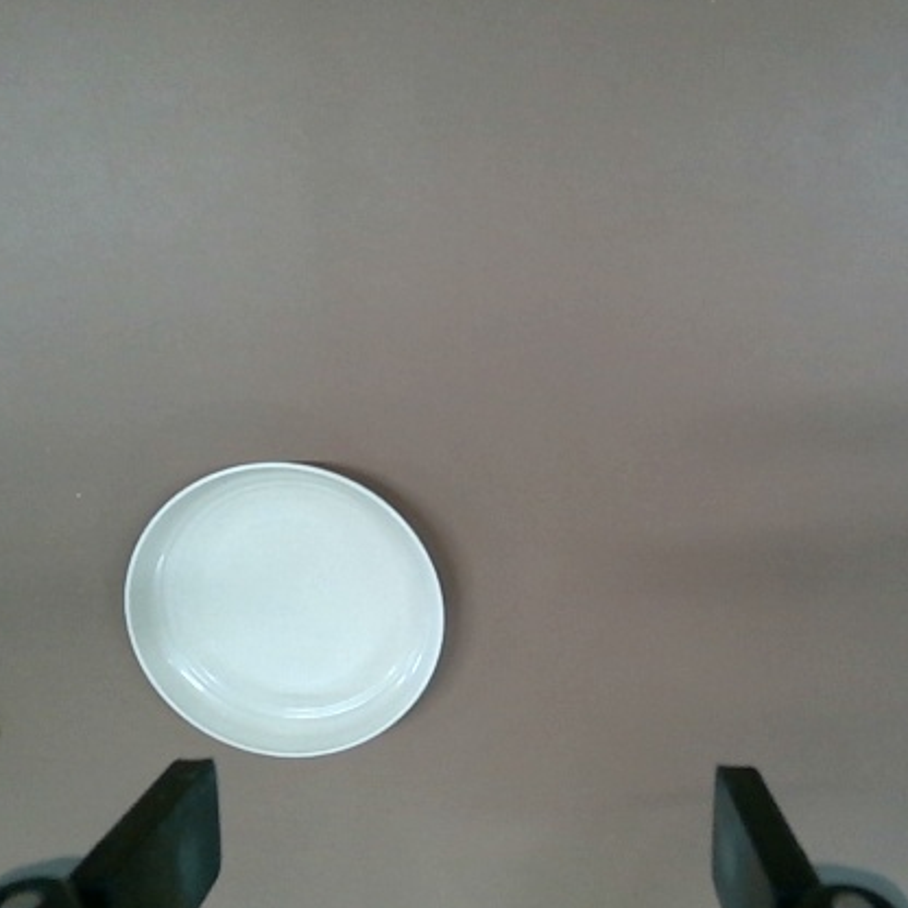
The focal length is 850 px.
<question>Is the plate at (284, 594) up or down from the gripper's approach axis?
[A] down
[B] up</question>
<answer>A</answer>
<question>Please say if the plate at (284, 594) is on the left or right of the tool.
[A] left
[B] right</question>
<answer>A</answer>
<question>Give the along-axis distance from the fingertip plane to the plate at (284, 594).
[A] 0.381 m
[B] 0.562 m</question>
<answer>A</answer>
